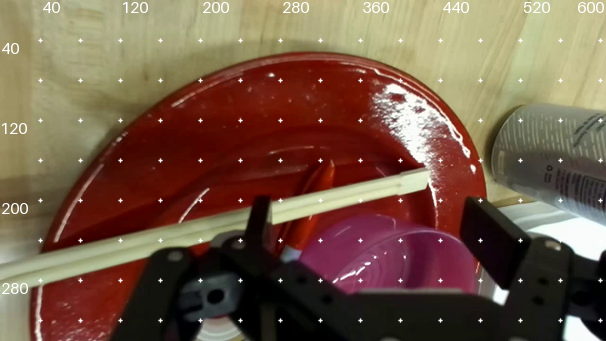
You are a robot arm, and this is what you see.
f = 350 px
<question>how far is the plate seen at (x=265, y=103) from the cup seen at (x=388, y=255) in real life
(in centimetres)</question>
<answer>about 13.7 cm</answer>
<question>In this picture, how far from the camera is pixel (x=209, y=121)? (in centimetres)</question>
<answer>about 15.2 cm</answer>
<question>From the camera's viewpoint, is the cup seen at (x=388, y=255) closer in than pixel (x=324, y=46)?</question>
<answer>nope</answer>
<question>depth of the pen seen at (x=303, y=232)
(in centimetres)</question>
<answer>about 19.5 cm</answer>
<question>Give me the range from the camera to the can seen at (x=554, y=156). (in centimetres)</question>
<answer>about 20.7 cm</answer>
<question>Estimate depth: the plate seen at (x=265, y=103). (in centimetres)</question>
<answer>about 15.9 cm</answer>
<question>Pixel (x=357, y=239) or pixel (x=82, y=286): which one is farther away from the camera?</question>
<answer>pixel (x=357, y=239)</answer>
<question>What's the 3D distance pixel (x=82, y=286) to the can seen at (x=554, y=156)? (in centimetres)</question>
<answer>about 25.9 cm</answer>
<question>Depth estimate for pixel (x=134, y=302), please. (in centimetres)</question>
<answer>about 8.7 cm</answer>
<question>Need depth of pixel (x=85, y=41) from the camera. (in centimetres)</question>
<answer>about 13.9 cm</answer>
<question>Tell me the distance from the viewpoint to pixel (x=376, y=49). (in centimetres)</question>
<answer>about 19.0 cm</answer>
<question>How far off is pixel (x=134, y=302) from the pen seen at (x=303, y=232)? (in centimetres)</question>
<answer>about 11.6 cm</answer>
